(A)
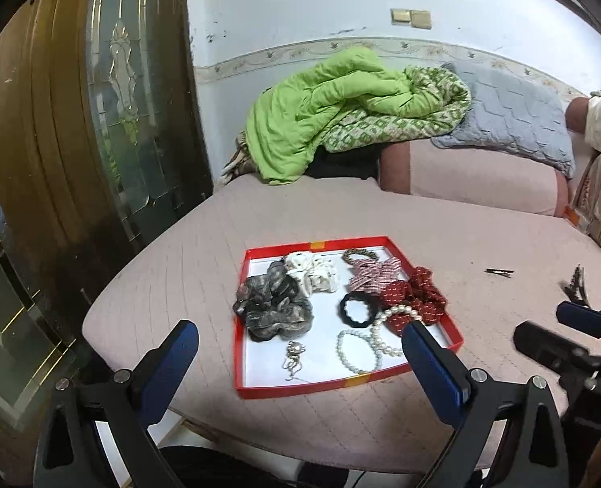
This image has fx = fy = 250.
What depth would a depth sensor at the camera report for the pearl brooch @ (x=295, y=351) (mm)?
265 millimetres
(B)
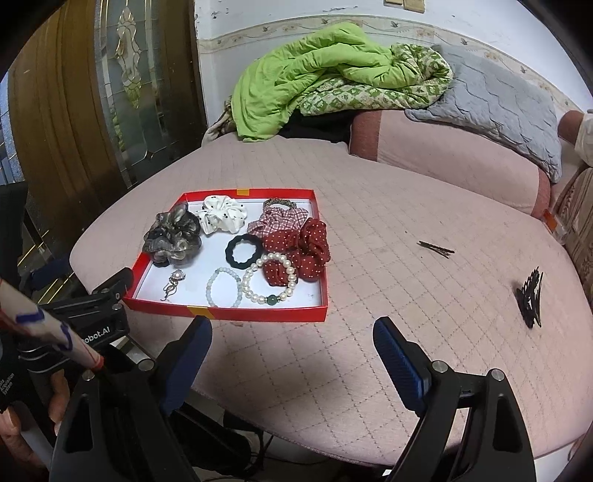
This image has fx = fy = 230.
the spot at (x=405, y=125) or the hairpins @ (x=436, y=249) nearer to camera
The hairpins @ (x=436, y=249)
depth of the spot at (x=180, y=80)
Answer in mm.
790 millimetres
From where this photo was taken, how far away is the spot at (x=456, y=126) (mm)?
490 millimetres
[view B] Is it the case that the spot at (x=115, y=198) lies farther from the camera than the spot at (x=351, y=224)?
Yes
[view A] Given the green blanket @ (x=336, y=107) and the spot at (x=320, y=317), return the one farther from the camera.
The green blanket @ (x=336, y=107)
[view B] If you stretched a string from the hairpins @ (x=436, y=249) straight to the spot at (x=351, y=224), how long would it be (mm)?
158 millimetres
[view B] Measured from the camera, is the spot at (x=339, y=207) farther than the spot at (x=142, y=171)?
No
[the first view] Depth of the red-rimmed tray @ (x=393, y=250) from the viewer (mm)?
420 millimetres
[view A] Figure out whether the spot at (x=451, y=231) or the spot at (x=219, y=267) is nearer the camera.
The spot at (x=219, y=267)
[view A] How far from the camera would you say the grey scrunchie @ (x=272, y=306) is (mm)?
286 millimetres
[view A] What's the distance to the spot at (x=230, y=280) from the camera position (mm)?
404 millimetres
